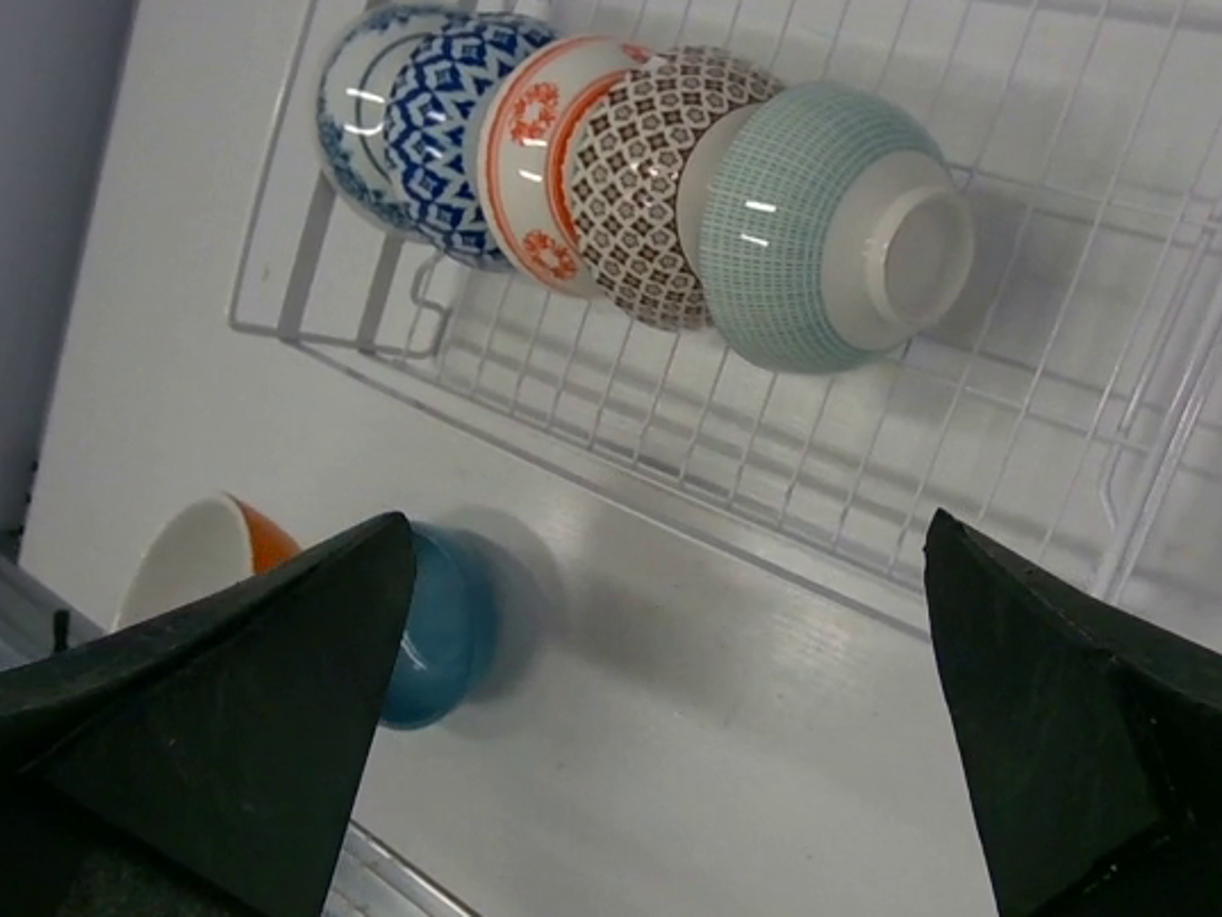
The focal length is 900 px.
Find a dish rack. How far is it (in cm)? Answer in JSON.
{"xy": [1038, 417], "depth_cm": 39.0}
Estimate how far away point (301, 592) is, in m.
0.109
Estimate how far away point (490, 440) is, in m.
0.508
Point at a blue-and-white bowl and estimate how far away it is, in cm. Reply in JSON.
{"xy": [453, 76], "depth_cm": 36.9}
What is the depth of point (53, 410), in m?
0.740
